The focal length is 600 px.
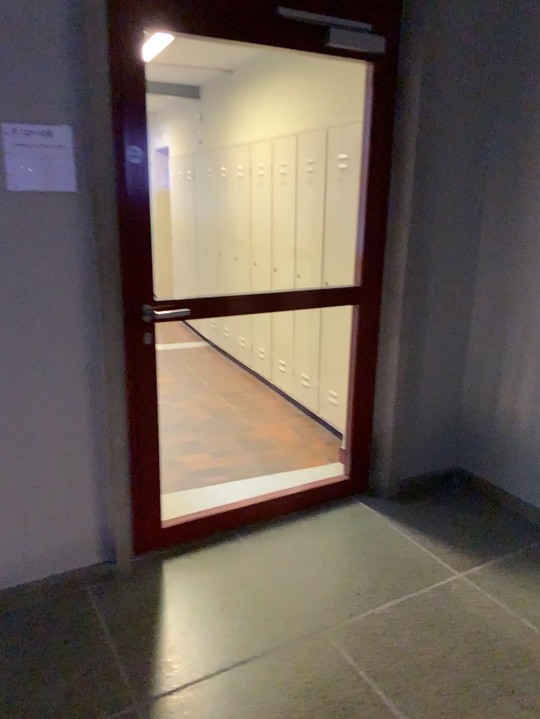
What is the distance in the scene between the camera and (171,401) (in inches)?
173

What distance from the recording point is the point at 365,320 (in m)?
2.83

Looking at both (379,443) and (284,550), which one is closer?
(284,550)

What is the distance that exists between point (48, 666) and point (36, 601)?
1.11 feet

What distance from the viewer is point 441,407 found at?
316 centimetres

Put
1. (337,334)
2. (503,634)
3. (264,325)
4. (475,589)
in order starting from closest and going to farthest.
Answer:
(503,634) → (475,589) → (337,334) → (264,325)

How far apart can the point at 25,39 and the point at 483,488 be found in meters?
2.79

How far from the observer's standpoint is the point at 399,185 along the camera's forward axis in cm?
266

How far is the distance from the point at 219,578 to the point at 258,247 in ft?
9.22

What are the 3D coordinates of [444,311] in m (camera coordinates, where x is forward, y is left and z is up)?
(2.99, -0.88, 0.20)

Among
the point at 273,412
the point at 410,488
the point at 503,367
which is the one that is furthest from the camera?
the point at 273,412

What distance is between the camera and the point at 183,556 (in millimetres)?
2520

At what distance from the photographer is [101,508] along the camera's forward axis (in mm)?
2350

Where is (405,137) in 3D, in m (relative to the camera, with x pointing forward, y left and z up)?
(2.61, -0.60, 0.94)

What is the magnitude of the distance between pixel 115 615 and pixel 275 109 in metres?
3.32

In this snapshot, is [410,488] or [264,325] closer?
[410,488]

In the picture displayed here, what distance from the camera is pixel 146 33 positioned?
2.05 metres

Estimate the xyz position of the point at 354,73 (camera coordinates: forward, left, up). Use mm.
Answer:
(3221, -462, 1508)

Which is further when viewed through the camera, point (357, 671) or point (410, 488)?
point (410, 488)

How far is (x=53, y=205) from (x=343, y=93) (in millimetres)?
1993

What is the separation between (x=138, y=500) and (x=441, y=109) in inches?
86.2

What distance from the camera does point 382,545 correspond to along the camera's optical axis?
264 cm

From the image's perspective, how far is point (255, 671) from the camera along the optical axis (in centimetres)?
194
